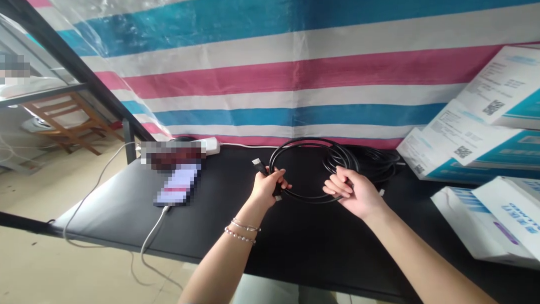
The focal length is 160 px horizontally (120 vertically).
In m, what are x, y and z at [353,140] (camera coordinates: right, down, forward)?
(0.244, -0.045, 0.473)

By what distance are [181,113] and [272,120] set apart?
28.9cm

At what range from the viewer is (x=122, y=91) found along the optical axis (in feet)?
1.69

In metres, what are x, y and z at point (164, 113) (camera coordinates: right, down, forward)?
(-0.337, -0.163, 0.470)

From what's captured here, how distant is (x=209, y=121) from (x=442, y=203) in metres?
0.60

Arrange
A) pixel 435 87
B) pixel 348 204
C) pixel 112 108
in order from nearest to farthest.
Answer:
pixel 348 204, pixel 435 87, pixel 112 108

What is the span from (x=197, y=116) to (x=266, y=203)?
15.32 inches

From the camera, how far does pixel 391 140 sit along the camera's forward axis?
1.564 feet

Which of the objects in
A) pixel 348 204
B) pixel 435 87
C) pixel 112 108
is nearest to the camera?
pixel 348 204

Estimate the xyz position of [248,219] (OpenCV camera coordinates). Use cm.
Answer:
(-3.8, 14.8, 27.1)

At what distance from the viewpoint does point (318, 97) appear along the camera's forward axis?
36.9 cm

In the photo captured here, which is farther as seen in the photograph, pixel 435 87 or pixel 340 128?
pixel 340 128

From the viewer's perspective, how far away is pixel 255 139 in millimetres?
525

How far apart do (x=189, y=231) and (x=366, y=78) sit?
556mm

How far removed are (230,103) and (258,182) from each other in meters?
0.28

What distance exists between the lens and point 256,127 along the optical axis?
48.4 cm

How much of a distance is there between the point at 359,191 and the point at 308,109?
0.882ft

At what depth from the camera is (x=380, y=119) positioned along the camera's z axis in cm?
41.4

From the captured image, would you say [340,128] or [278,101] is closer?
[278,101]

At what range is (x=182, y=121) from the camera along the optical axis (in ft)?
1.62

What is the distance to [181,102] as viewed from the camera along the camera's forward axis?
0.41 m

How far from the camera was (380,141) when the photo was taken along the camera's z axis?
0.48 meters

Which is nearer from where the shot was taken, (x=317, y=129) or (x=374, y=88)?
(x=374, y=88)
